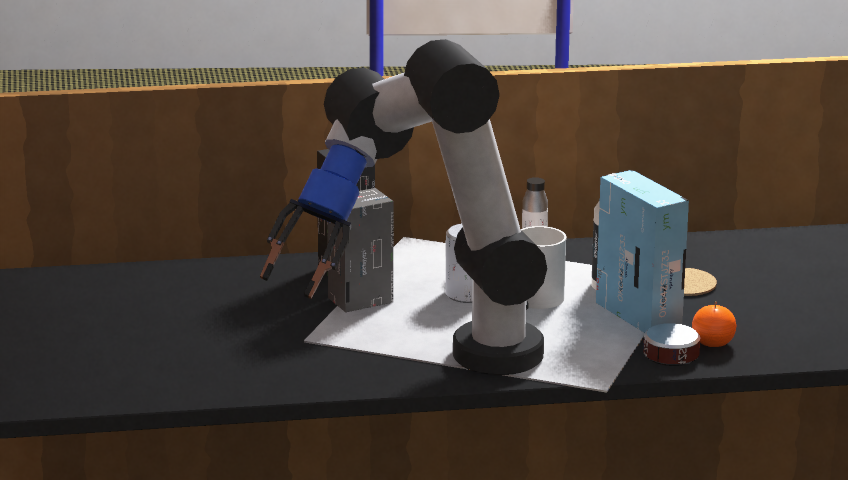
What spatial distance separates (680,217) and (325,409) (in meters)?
0.623

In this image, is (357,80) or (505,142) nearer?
(357,80)

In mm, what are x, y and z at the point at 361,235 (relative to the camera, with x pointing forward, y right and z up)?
(3867, -97, 7)

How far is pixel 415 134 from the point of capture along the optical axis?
13.925ft

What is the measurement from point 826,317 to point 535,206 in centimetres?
52.3

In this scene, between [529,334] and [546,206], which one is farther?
[546,206]

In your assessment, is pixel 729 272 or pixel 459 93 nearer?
pixel 459 93

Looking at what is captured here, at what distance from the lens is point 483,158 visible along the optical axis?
3.582 metres

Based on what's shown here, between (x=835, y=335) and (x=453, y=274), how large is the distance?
60.4 cm

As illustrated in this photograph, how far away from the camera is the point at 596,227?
395.5 centimetres

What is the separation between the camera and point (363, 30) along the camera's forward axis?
6960 millimetres

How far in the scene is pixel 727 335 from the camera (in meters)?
3.777

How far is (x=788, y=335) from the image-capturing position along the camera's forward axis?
3847 mm

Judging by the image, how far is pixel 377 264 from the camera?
390.1 centimetres

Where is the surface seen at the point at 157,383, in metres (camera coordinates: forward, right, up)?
(3.676, -0.395, -0.213)

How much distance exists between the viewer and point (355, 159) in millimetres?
3636

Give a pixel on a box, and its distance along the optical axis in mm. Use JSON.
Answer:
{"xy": [641, 250], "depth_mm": 3804}

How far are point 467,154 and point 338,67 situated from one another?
11.330ft
